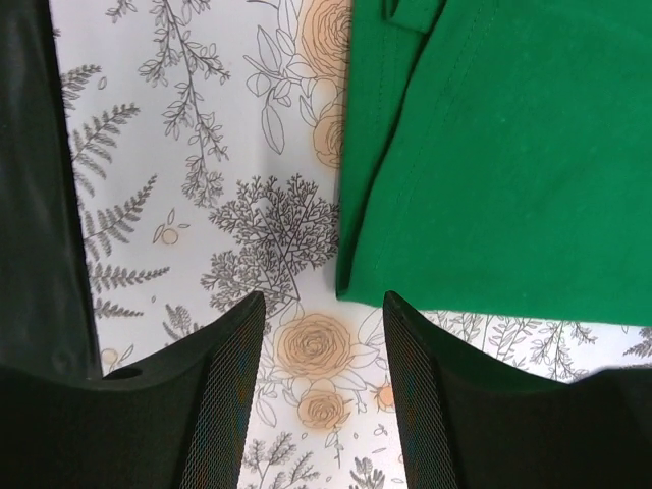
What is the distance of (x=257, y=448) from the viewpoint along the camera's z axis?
0.230 m

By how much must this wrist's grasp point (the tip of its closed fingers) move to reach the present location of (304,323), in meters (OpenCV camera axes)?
(-0.010, 0.019, 0.055)

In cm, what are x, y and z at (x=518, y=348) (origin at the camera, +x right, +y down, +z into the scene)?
(10.6, 5.5, 22.0)

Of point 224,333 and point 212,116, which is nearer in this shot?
point 224,333

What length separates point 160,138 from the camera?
0.552 ft

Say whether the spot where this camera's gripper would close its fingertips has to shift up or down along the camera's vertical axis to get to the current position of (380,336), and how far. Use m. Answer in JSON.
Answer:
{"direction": "down", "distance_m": 0.027}

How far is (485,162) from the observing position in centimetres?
18.0

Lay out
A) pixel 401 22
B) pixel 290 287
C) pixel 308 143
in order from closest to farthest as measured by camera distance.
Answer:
pixel 401 22
pixel 308 143
pixel 290 287

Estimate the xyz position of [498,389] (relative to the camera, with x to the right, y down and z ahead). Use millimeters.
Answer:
(26, 21, 60)

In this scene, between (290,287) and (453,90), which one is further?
(290,287)

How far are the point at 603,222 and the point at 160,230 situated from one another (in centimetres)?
21.2

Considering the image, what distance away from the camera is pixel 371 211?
182 millimetres

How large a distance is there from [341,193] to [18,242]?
147mm

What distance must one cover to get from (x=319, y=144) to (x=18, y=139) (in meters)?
0.125

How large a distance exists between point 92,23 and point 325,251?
0.431 ft

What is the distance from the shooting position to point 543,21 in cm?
16.0

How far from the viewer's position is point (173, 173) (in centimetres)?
17.4

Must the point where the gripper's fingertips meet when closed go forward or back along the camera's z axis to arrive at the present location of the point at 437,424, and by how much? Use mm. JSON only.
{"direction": "back", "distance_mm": 74}

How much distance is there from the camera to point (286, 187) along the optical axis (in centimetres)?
18.0

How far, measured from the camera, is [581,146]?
0.180 m

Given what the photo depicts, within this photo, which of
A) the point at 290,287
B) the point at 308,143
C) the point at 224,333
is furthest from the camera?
the point at 290,287

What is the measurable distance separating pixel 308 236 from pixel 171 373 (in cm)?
12.0

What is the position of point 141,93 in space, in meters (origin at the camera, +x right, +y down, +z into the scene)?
(-0.076, -0.064, 0.162)

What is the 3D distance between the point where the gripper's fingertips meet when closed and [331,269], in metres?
0.047

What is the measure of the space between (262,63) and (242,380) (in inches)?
4.85

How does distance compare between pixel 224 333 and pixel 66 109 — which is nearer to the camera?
pixel 224 333

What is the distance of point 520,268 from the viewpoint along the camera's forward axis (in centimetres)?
19.9
